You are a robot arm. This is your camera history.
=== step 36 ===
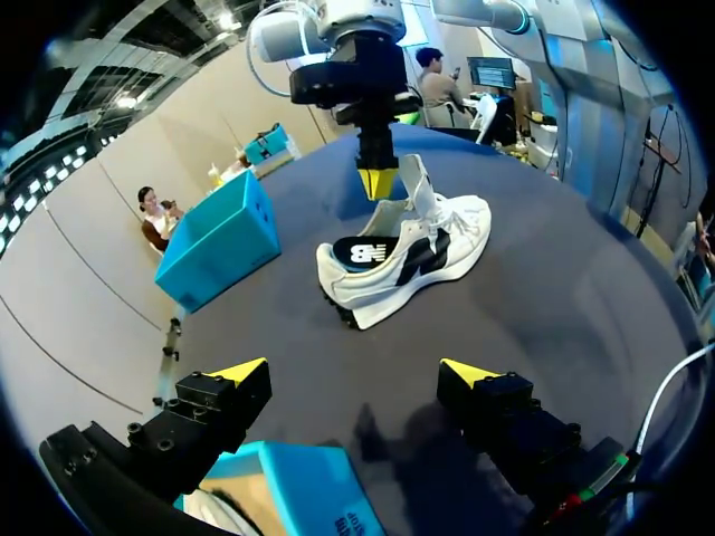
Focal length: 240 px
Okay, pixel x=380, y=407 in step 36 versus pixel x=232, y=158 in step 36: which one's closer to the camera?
pixel x=380, y=407 in step 36
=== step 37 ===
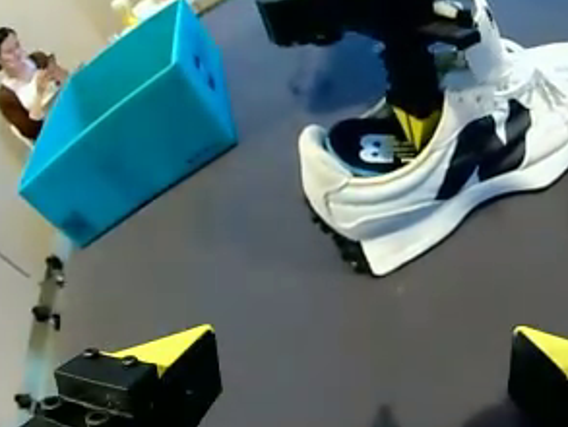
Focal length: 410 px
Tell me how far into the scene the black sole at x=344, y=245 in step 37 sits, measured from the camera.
327 mm
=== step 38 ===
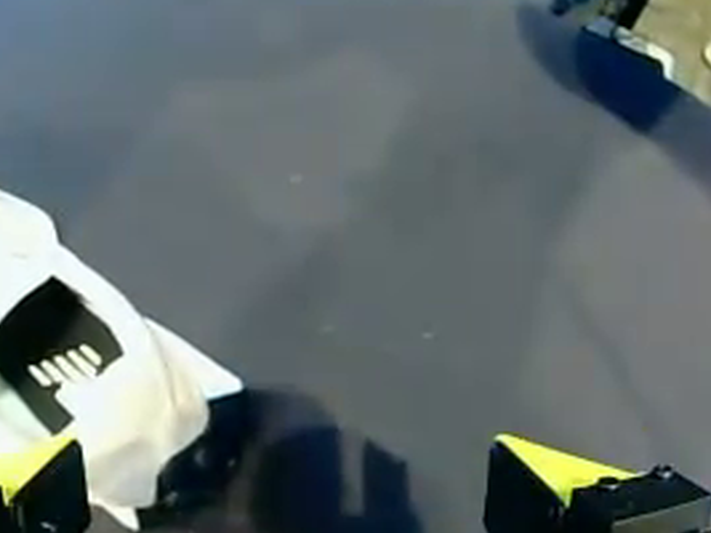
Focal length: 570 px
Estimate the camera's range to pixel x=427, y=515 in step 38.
261 mm
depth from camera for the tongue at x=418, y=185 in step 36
242 mm
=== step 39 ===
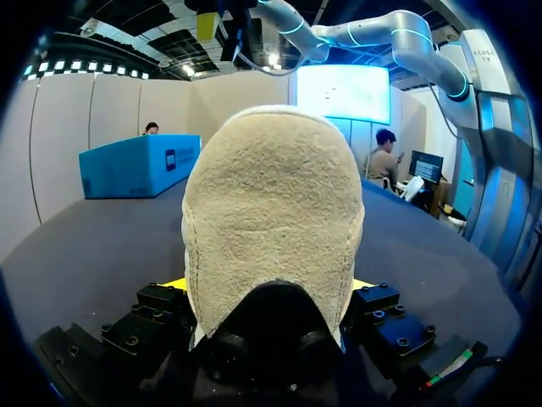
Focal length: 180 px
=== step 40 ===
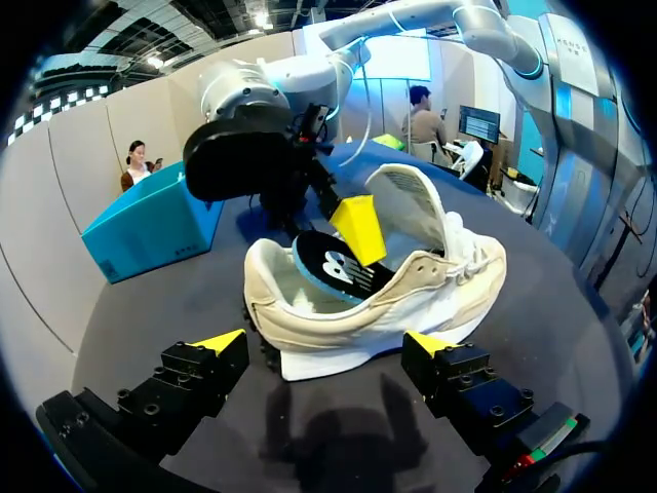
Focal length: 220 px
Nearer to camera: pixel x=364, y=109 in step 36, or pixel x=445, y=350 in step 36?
pixel x=364, y=109 in step 36
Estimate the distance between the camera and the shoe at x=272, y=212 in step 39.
59 mm
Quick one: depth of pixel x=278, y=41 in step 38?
363 mm
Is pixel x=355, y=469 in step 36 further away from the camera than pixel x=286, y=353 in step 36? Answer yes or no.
no
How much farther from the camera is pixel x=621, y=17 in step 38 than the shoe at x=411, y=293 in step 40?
1035 mm
